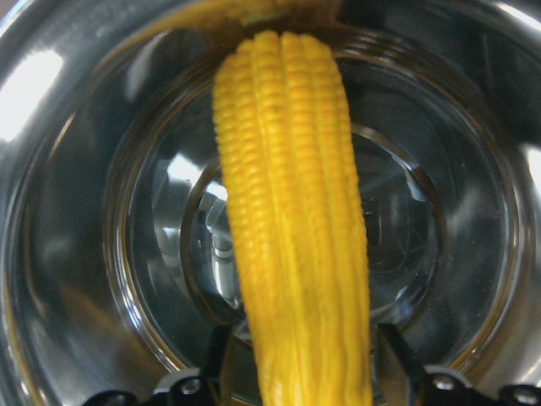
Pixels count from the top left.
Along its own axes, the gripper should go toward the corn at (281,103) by nine millimetres left and ninety-five millimetres up.
